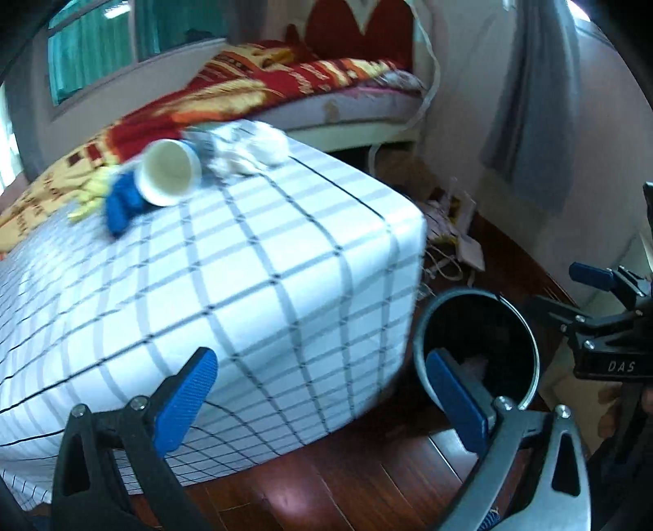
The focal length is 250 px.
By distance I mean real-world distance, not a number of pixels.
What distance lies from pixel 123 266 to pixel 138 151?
0.463 meters

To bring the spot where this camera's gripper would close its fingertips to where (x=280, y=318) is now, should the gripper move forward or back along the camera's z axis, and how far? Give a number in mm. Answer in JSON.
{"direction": "forward", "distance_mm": 29}

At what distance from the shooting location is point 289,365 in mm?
219

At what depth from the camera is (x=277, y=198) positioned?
21.4 cm

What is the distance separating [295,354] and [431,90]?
105.0 cm

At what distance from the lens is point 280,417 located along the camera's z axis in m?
0.273

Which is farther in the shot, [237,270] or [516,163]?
[516,163]

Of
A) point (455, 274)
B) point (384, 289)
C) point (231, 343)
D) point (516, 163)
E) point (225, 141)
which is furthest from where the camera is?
point (455, 274)

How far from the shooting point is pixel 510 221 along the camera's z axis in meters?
0.708

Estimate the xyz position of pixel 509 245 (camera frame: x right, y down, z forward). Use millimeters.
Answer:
(711, -124, 733)

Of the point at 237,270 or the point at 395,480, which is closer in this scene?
the point at 237,270

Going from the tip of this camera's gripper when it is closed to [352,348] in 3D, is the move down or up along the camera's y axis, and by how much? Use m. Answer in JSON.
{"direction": "down", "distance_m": 0.036}

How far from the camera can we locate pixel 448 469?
36.8 centimetres

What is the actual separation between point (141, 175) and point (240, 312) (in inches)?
7.81

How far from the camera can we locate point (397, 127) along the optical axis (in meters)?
0.806

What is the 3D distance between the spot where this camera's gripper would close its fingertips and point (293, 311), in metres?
0.038

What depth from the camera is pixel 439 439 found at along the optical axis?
0.419 meters

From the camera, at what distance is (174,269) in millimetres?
163

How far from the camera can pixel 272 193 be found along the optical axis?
0.220 metres

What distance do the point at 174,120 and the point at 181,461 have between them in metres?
0.688

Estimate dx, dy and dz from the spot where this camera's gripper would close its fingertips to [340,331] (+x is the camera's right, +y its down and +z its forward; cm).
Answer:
(1.9, 1.3, 9.2)

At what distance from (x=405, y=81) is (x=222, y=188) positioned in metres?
0.850

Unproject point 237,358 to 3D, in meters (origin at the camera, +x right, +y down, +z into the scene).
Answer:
(-0.056, 0.054, 0.156)

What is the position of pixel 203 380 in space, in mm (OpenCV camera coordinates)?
(-49, 43, 91)

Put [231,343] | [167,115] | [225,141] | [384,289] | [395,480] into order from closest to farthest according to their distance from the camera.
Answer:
1. [231,343]
2. [384,289]
3. [225,141]
4. [395,480]
5. [167,115]

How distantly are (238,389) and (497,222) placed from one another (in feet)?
3.251
